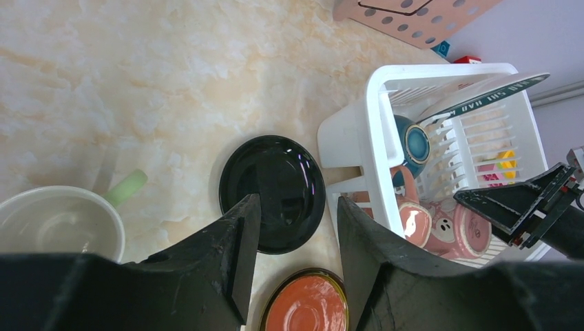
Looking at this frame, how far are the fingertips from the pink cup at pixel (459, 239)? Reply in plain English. 0.323 meters in a straight line.
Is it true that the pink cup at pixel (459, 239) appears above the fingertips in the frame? No.
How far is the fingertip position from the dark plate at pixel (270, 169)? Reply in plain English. I'd put it at 0.243 meters.
